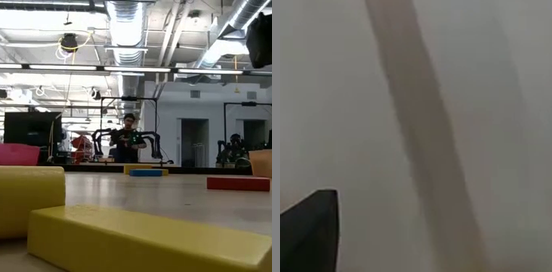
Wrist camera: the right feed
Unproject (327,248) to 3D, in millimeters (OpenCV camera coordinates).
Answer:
(-16, 20, 94)

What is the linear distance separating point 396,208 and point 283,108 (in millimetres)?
44

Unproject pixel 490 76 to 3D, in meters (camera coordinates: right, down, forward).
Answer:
(0.024, -0.019, 0.169)

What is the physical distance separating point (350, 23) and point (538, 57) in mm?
64

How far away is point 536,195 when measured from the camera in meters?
0.171

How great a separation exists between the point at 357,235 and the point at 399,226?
0.042 ft

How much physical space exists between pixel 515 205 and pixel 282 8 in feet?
0.309

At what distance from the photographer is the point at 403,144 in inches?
6.27

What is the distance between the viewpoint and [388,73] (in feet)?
0.522

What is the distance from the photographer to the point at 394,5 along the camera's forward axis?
0.528 feet

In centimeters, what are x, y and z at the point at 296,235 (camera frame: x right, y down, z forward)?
(-1.9, 1.5, 8.1)

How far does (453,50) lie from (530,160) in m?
0.044

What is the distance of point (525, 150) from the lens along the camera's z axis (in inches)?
6.74

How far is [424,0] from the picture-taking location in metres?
0.164

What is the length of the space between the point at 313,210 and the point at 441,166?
2.92 inches

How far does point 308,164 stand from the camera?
15.0 centimetres

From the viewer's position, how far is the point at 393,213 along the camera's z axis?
157 mm

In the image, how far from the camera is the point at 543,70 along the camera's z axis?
17.5cm
